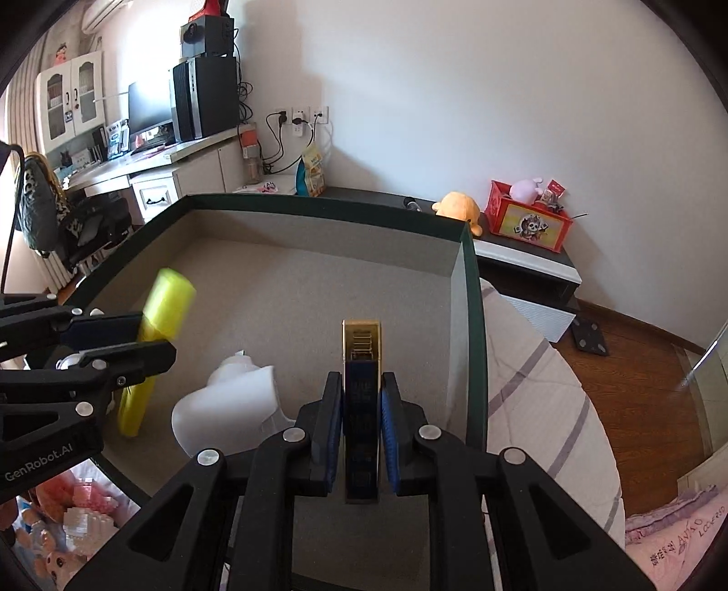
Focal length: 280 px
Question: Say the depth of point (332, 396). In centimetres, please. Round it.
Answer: 9

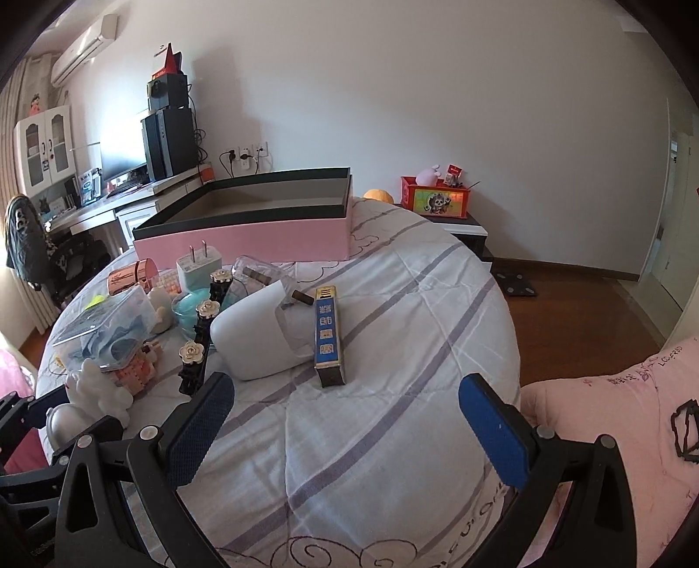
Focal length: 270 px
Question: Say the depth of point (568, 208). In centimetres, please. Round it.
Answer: 131

